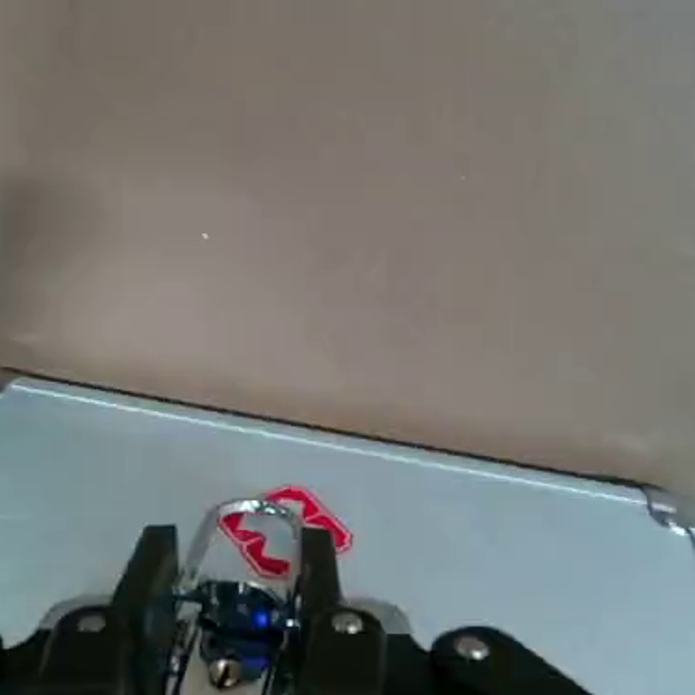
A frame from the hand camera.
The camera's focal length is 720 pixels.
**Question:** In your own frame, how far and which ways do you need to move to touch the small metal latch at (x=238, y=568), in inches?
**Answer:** 0.1 inches to the left, 0.4 inches down and 0.8 inches forward

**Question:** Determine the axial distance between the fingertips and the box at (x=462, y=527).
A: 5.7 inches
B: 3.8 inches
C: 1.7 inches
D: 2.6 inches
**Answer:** C: 1.7 inches

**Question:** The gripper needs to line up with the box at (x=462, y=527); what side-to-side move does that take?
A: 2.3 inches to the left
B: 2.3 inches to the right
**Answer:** B: 2.3 inches to the right

